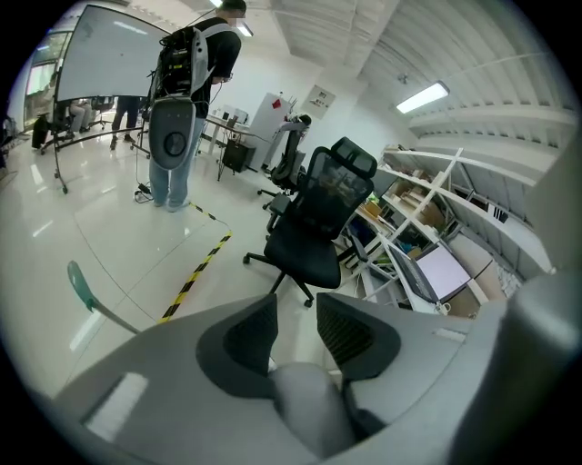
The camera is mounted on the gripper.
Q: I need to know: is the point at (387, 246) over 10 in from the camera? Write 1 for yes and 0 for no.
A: 1
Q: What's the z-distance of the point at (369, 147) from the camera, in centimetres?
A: Around 240.3 cm.
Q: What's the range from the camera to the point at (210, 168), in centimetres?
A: 189.4 cm or so.
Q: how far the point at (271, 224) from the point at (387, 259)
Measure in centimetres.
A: Around 146.5 cm.
